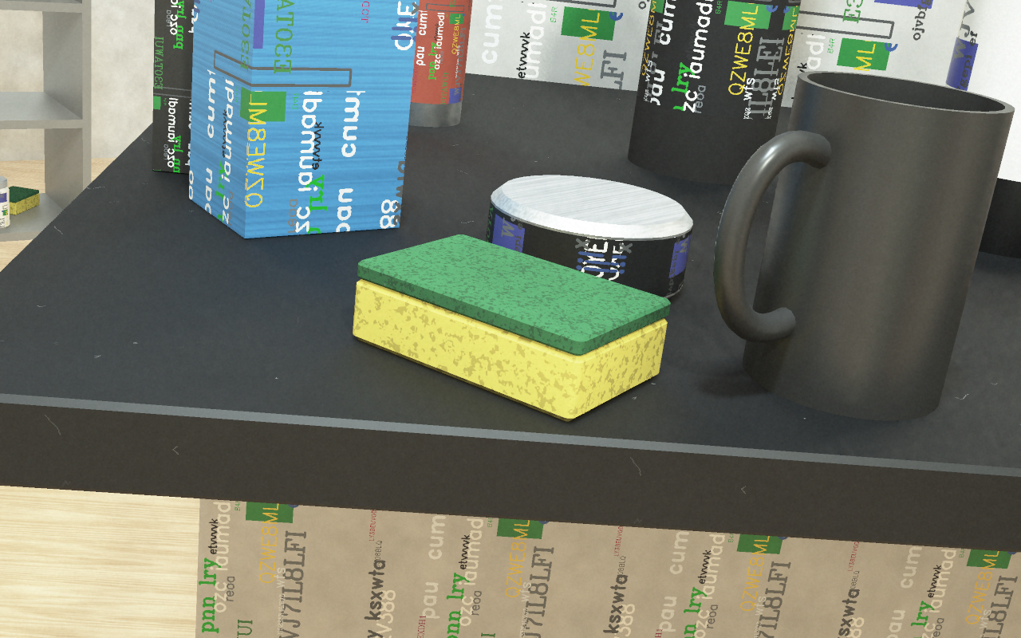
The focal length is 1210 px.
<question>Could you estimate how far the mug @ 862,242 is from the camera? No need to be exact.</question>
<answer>39 cm</answer>
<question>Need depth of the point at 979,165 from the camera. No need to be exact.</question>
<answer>38 cm</answer>
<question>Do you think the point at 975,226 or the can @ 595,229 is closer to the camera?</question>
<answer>the point at 975,226</answer>
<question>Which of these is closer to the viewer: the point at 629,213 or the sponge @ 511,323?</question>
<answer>the sponge @ 511,323</answer>
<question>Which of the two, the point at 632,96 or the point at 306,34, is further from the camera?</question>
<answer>the point at 632,96</answer>
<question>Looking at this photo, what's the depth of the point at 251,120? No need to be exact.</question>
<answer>50 cm</answer>
